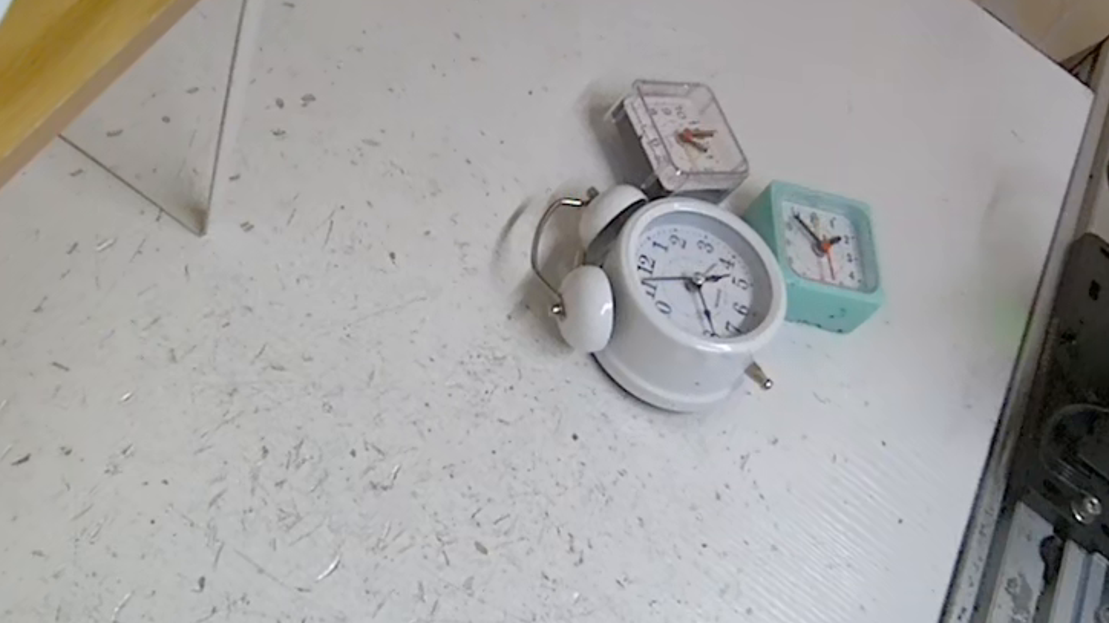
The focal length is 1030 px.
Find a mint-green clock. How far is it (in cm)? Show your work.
Pixel: (821, 239)
Edge pixels: (794, 186), (856, 326)
Size in pixels = √((856 − 794)² + (326 − 186)²) = 153 px
Actual size ≈ 7.3 cm
Distance from the camera = focal length × actual size / size in pixels = 1030 × 7.3 / 153 = 49.1 cm
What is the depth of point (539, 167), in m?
0.51
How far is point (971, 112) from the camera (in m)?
0.64
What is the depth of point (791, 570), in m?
0.45
